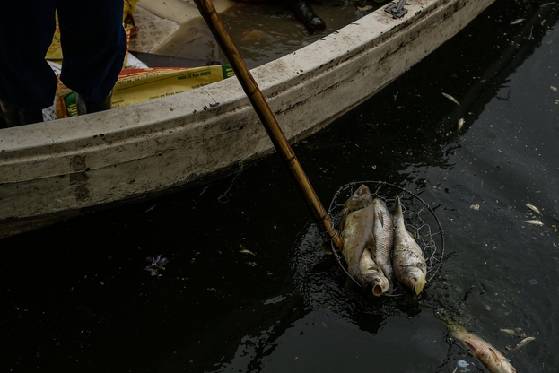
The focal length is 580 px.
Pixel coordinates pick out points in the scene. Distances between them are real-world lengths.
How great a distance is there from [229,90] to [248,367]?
165cm

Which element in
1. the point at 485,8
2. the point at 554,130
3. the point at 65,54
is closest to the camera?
the point at 65,54

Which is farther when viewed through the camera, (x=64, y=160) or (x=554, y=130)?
(x=554, y=130)

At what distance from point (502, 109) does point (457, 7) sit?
92 centimetres

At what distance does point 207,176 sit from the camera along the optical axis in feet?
12.9

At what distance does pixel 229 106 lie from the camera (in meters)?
3.53

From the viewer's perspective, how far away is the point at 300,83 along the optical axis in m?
3.79

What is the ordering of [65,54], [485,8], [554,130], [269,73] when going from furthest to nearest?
[485,8] → [554,130] → [269,73] → [65,54]

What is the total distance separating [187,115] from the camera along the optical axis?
3385 millimetres

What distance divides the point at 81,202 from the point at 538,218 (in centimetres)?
302

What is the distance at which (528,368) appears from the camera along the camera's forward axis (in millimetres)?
3261

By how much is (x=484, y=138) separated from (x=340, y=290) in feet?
6.15

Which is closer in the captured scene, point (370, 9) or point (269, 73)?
point (269, 73)

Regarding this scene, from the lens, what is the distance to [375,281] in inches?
126

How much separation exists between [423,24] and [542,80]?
1403 millimetres

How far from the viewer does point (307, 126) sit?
4.22 meters

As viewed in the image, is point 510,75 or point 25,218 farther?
point 510,75

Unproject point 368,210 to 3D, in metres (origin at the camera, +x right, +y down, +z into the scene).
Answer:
(0.56, 0.15, 3.61)

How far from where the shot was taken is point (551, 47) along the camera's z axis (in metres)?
5.40

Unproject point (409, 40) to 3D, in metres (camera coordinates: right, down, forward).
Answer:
(1.00, -1.12, 4.44)

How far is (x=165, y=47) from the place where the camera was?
4.43 meters

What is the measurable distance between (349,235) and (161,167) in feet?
4.02

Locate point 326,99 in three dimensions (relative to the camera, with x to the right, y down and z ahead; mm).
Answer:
(333, -618, 4125)
